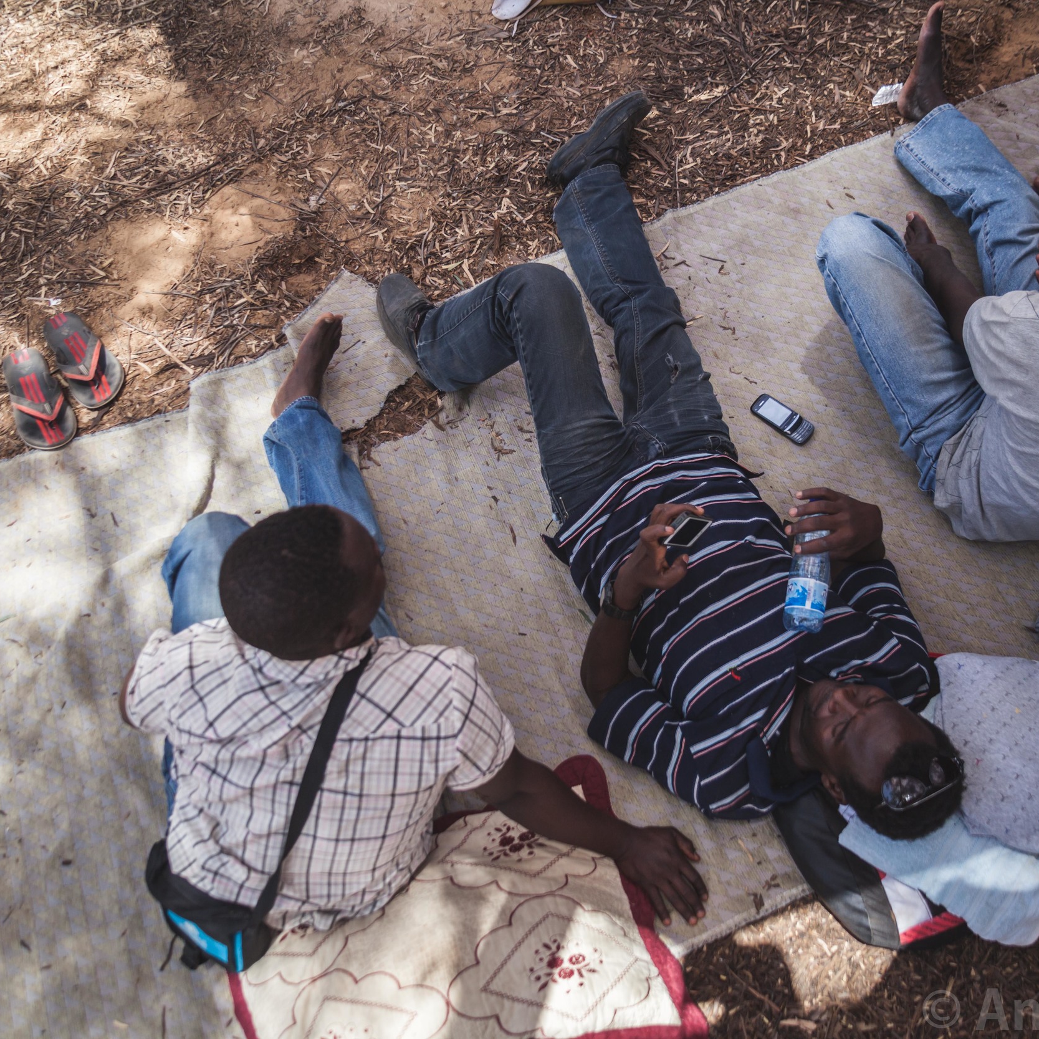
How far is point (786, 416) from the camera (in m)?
3.719
